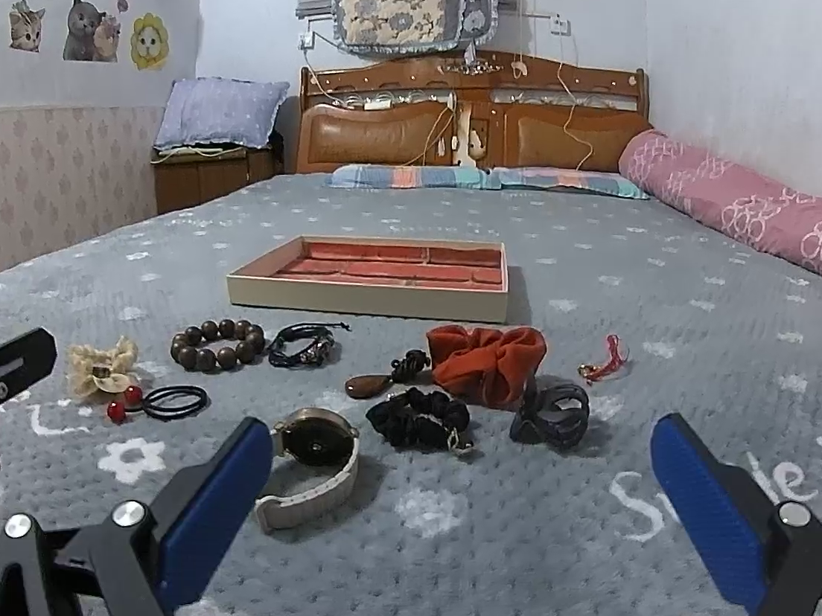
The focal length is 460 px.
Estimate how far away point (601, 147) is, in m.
2.04
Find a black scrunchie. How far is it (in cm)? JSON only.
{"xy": [443, 414], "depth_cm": 29.8}
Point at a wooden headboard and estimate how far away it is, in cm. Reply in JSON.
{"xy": [493, 111], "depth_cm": 211.9}
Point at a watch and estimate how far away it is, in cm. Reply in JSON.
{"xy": [315, 437], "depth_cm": 24.3}
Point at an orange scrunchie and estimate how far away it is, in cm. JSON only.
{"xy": [485, 367], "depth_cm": 32.3}
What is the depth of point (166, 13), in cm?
175.3
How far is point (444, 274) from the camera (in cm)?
64.4
